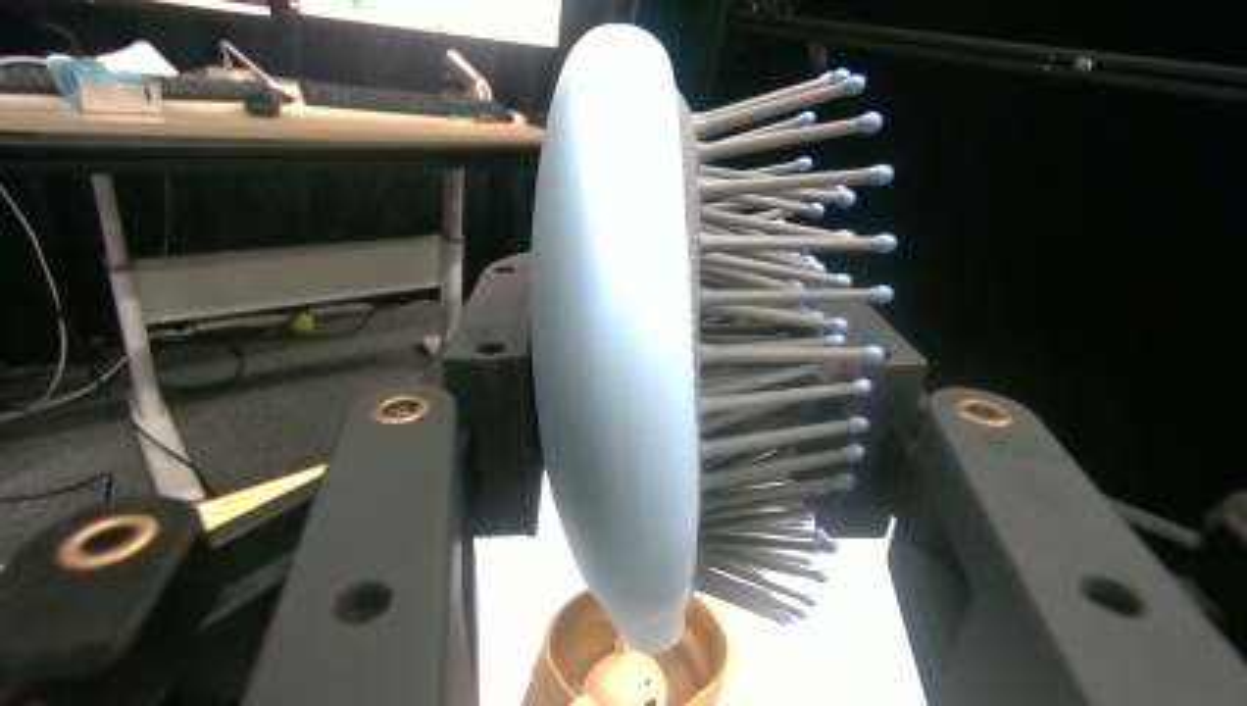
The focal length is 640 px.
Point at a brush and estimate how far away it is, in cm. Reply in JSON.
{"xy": [613, 339], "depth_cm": 6.7}
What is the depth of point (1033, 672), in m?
0.051
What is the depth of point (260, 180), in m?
1.596
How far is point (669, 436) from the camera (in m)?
0.069
